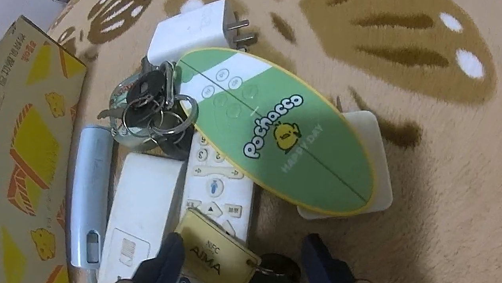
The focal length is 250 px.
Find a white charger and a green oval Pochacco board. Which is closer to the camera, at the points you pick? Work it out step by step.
White charger: at (192, 30), depth ≈ 14.8 cm
Green oval Pochacco board: at (276, 133), depth ≈ 11.2 cm
Depths: 11.2 < 14.8
Closer: green oval Pochacco board
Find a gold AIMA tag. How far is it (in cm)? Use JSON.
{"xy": [212, 252], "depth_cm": 11.7}
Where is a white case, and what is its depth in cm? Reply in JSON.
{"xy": [141, 212], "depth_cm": 14.2}
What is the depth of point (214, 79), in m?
0.134
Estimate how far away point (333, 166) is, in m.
0.098
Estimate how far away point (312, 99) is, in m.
0.107
